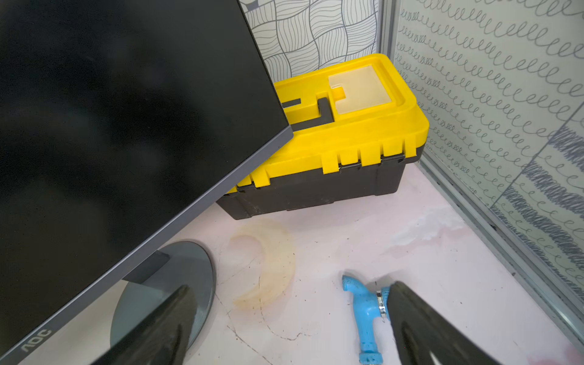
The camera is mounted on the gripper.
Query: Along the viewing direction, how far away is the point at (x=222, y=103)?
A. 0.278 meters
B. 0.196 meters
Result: B
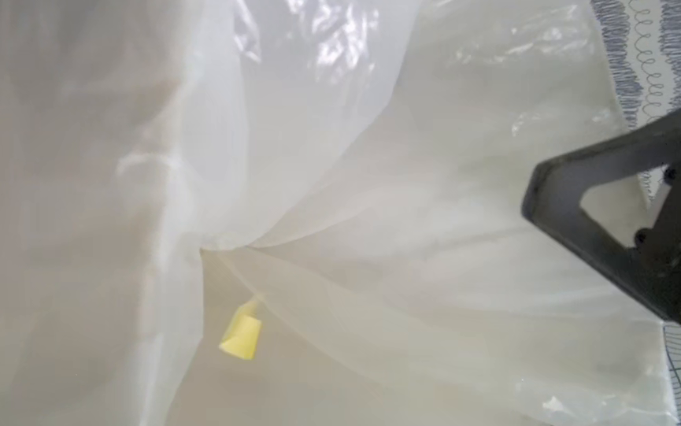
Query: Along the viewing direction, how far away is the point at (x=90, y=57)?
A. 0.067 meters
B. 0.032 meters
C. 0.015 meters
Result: A
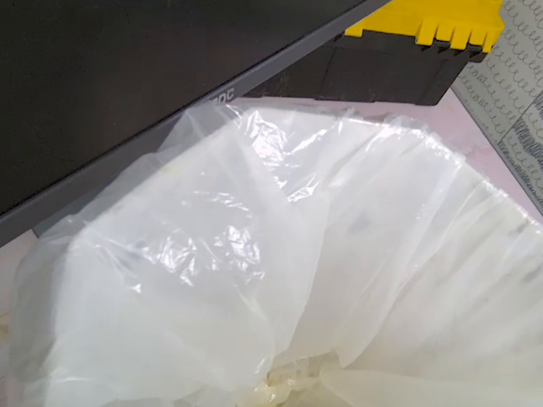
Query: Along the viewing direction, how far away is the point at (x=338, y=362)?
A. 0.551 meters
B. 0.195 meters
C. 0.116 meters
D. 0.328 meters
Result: D
